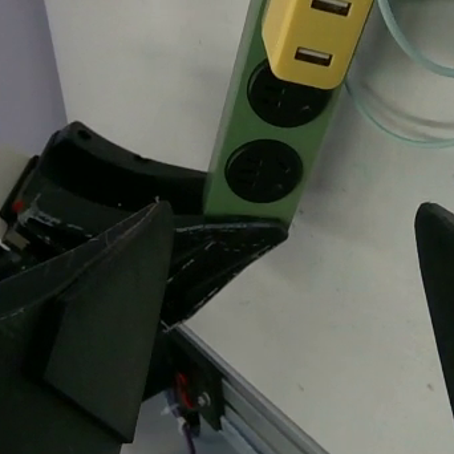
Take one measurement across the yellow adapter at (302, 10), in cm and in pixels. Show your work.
Real size ≈ 3.3 cm
Edges: (269, 1), (362, 28)
Size in the image = √((362 − 269)² + (28 − 1)²) = 97 px
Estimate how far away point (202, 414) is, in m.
0.525
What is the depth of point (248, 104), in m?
0.225
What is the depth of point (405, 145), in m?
0.252
